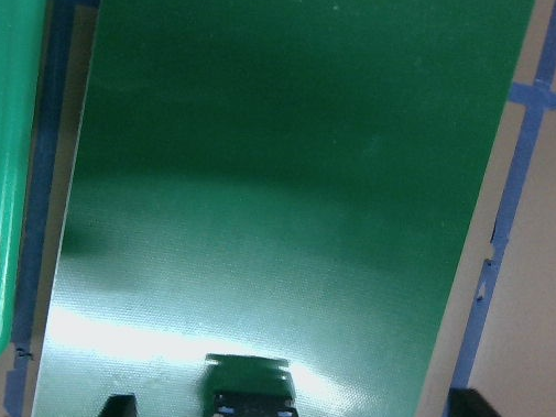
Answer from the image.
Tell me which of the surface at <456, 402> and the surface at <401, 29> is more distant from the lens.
The surface at <401, 29> is the more distant one.

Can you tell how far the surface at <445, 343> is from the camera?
Its depth is about 28.6 centimetres.

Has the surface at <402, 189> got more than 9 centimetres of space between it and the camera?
yes

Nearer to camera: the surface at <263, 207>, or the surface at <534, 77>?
The surface at <263, 207>, it seems.

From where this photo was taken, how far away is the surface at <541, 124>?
27.2 centimetres or so.

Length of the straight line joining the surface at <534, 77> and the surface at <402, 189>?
Roughly 12.8 centimetres in a straight line.

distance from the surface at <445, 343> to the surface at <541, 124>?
Best guess: 12.8 centimetres.

